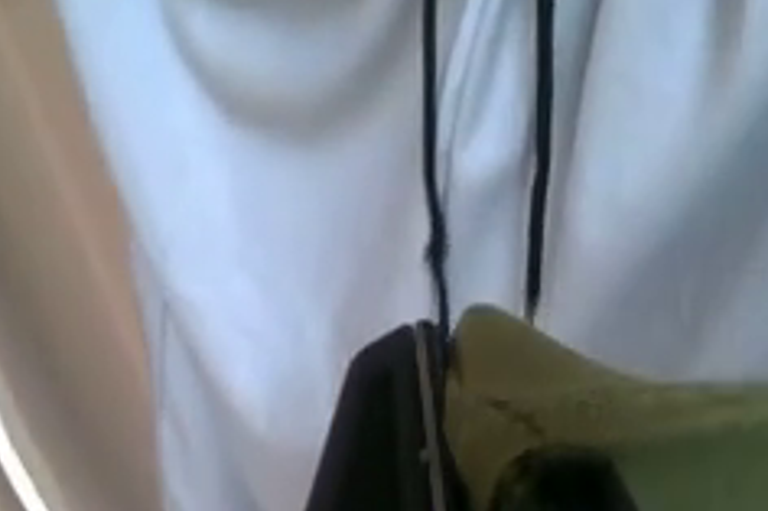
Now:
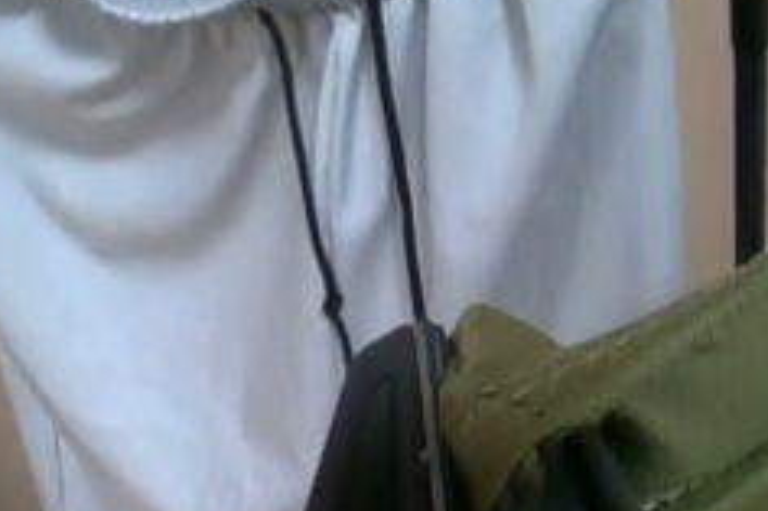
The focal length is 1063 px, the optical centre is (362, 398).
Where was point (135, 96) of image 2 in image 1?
out of view
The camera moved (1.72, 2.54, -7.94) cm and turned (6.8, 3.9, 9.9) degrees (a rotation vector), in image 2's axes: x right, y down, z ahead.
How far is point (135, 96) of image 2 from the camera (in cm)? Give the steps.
Same point in image 1: out of view, so can't triangulate
Depth by eye: about 45.0 cm
